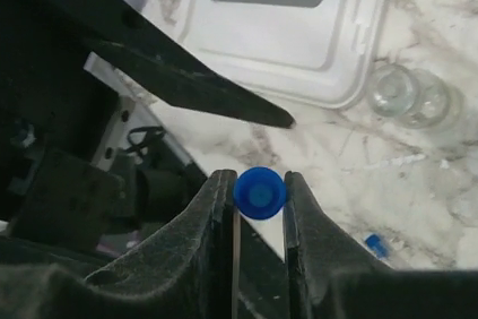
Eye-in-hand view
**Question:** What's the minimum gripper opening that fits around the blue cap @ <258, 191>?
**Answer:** 13 mm.

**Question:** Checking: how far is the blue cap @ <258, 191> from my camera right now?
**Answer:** 122 mm.

